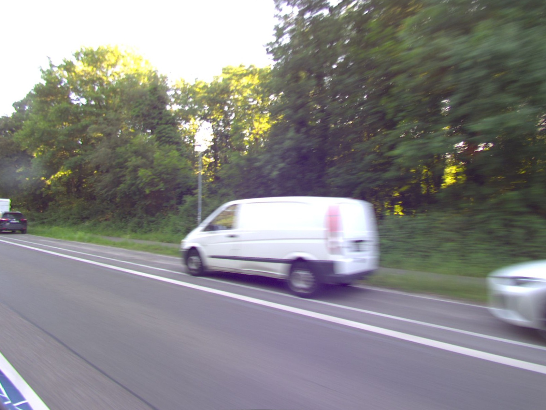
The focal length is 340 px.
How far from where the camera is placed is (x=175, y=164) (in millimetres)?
21368

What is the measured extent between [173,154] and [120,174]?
5795 millimetres

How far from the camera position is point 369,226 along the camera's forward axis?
696 centimetres

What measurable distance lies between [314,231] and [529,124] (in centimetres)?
659

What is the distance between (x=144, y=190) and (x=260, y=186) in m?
9.03

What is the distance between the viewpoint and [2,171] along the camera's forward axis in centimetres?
3540

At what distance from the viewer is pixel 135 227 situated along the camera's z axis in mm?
23478

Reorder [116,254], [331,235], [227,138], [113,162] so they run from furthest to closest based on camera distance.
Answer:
[227,138], [113,162], [116,254], [331,235]

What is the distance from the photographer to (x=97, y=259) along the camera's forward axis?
11.4 meters

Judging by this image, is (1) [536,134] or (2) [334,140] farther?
(2) [334,140]

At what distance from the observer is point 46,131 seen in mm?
26986

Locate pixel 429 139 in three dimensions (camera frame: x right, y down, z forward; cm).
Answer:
(516, -210, 1140)

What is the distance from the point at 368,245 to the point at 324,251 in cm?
132

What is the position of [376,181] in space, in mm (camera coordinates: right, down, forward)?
(4444, -970, 14708)

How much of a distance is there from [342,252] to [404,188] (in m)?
11.4

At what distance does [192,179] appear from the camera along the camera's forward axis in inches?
871

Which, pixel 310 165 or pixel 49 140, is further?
pixel 49 140

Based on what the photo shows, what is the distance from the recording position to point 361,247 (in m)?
6.59

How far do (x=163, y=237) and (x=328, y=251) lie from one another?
1576cm

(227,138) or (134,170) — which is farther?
(227,138)

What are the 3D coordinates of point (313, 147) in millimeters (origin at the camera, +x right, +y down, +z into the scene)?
(1964, -2756, 16708)

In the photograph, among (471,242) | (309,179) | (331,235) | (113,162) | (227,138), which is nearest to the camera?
(331,235)

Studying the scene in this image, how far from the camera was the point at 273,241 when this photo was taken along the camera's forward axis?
21.9 ft
